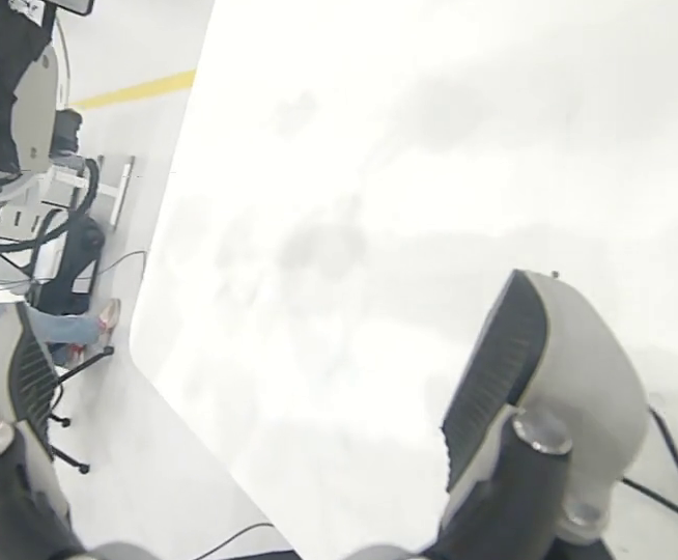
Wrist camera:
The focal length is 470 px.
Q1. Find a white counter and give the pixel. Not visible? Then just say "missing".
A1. x=489, y=17

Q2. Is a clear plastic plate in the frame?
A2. Nope

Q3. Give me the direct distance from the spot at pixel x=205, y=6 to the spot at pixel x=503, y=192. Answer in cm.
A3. 246.1

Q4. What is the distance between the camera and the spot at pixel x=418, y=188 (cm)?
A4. 28.5

